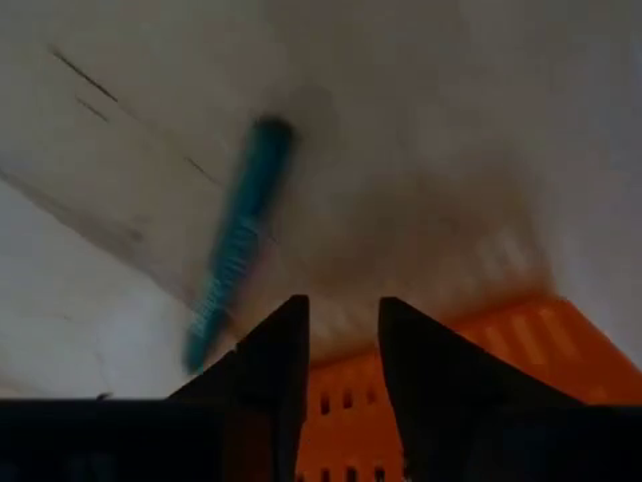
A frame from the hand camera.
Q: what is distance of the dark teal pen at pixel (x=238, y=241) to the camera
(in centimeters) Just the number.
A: 9.9
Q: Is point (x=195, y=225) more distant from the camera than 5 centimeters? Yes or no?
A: Yes
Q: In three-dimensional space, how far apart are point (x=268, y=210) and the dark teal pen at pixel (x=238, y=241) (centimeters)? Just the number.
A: 1.0
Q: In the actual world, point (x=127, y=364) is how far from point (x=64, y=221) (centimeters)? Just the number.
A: 5.8
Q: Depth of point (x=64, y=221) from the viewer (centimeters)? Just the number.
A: 9.5
